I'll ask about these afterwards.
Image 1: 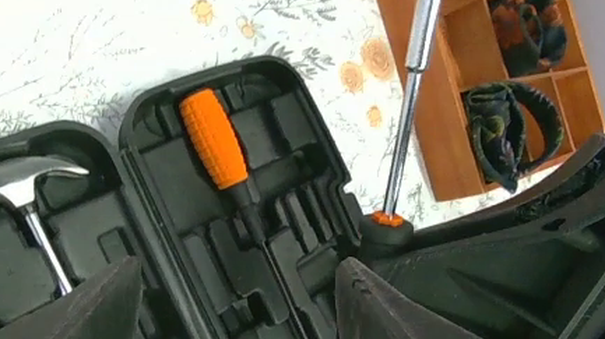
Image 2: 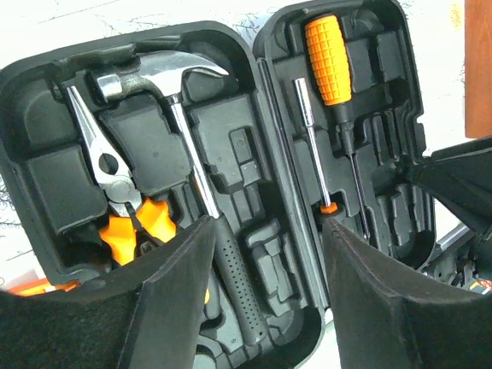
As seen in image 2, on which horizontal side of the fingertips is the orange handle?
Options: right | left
right
